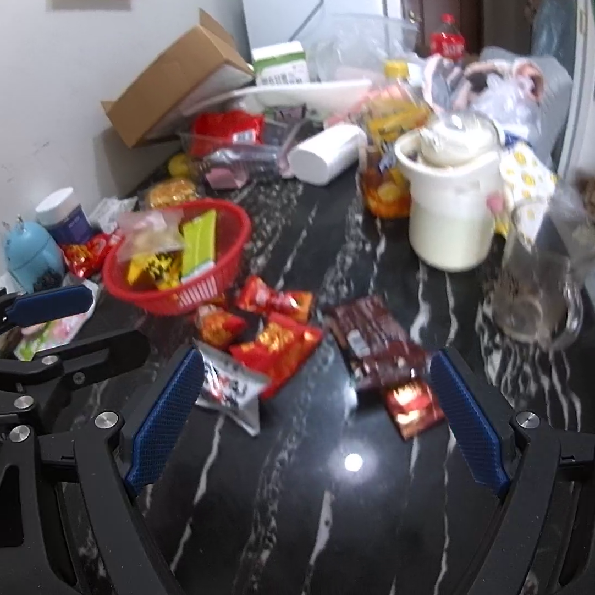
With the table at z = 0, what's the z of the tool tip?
143 millimeters
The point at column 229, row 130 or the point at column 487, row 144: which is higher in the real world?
the point at column 487, row 144
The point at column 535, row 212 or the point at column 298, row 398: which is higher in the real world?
the point at column 535, row 212
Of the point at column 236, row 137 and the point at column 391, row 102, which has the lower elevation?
the point at column 236, row 137
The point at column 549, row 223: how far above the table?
96 millimeters
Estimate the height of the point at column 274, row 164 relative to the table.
26 millimeters
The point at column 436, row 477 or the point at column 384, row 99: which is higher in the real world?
the point at column 384, row 99
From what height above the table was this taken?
253 millimeters
